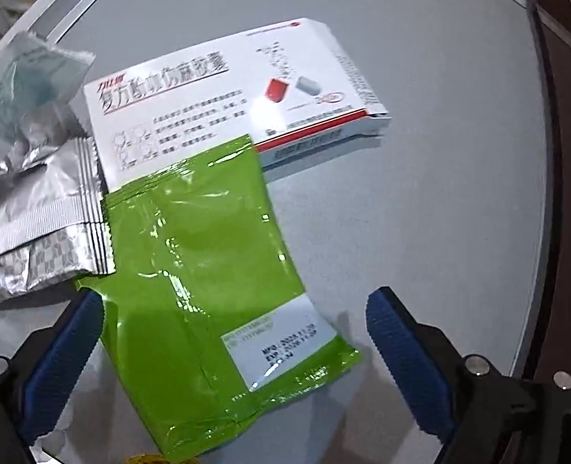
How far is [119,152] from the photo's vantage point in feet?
0.46

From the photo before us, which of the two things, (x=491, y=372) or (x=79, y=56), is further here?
(x=79, y=56)

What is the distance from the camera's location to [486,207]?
0.622 ft

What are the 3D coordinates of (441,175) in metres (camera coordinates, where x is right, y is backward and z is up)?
(0.091, -0.188, 0.031)

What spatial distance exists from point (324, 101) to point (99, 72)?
13.0 centimetres

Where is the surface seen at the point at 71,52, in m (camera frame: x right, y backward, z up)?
(-0.129, -0.167, 0.110)

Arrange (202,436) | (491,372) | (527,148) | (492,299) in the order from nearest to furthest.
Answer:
1. (491,372)
2. (202,436)
3. (492,299)
4. (527,148)

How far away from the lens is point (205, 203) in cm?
13.5

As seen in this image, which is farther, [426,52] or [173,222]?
[426,52]

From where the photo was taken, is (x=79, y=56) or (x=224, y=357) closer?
(x=224, y=357)

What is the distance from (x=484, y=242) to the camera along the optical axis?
184mm

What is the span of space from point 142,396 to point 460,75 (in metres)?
0.27

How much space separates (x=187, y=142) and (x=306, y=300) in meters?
0.08

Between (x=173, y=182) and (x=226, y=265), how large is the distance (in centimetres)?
4.1

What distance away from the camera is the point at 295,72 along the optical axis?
16.2 centimetres

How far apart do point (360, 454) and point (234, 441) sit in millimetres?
63

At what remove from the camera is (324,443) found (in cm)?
14.7

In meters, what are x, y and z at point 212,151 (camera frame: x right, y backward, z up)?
(-0.031, -0.145, 0.034)

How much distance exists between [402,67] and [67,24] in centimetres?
22.6

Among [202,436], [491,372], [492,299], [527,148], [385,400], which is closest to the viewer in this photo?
[491,372]

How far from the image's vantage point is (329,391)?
0.15 m

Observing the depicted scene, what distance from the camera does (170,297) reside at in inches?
4.92

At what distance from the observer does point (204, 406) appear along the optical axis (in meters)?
0.12
